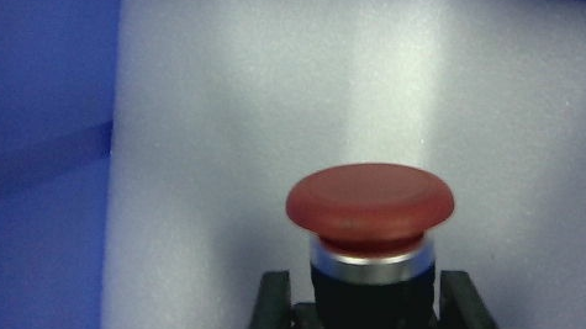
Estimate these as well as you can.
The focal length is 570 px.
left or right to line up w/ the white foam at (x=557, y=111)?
right
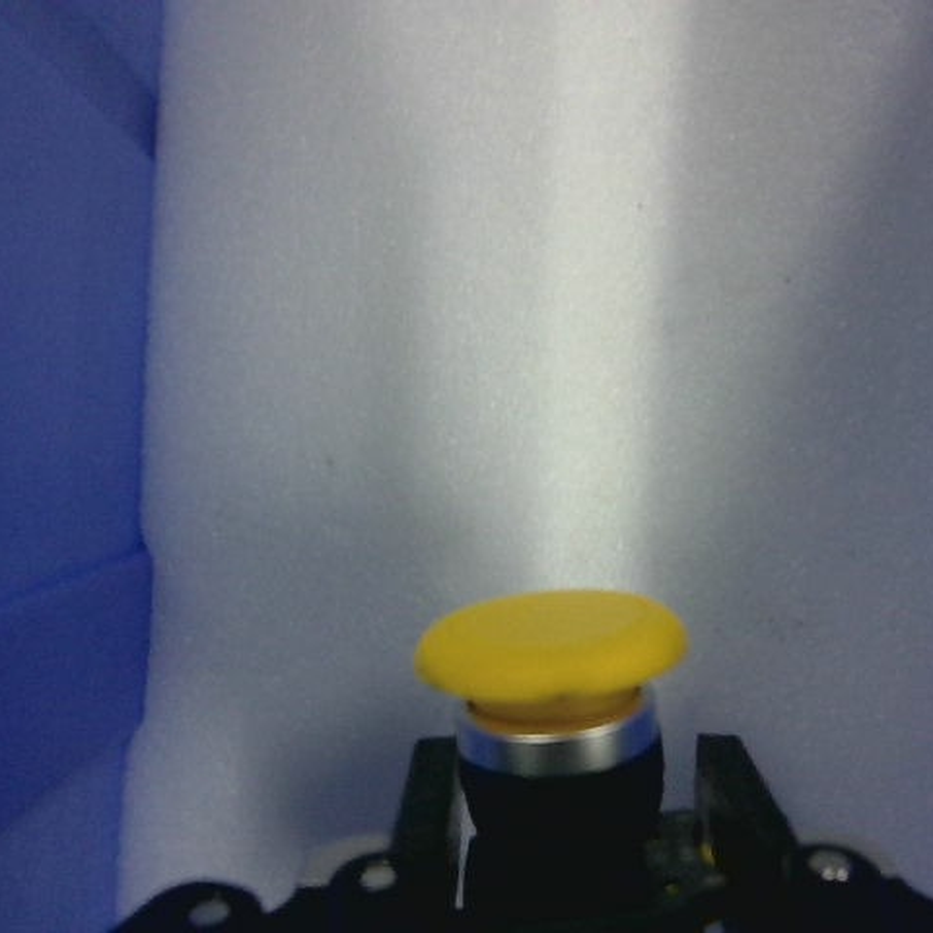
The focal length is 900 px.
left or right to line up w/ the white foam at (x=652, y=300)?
right
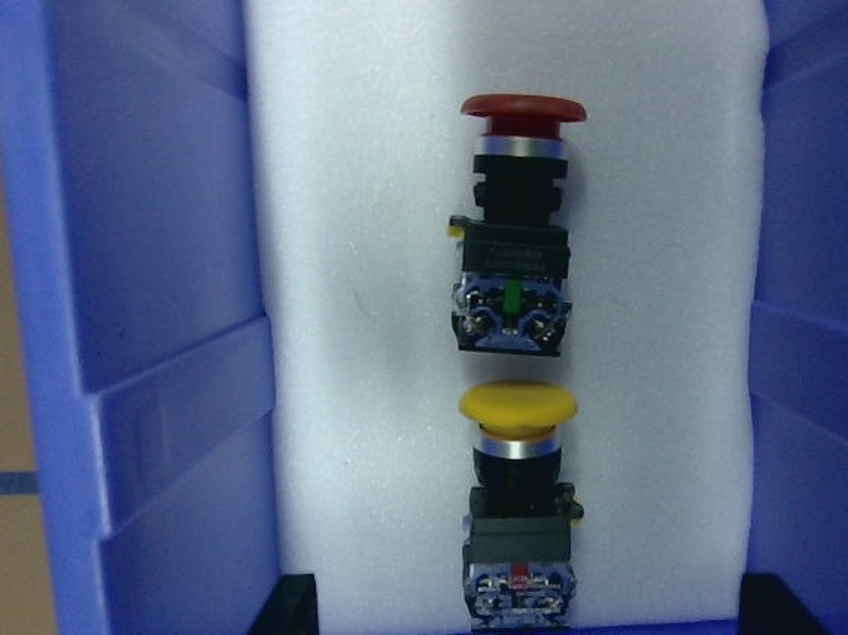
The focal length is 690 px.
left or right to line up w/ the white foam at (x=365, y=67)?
left
